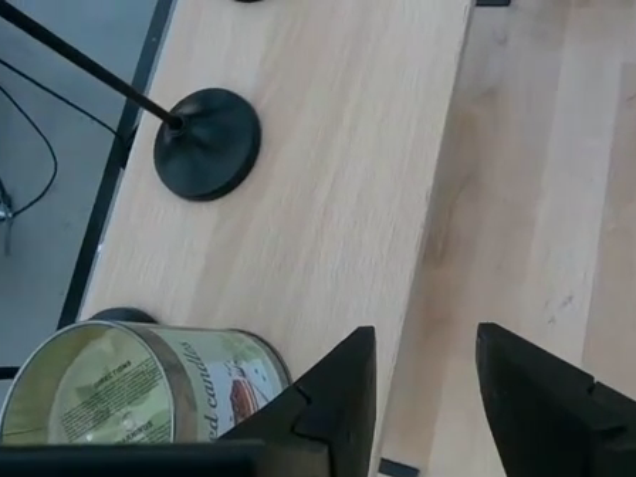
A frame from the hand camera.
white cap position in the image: not visible
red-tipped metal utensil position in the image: not in the image
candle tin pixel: x=135, y=405
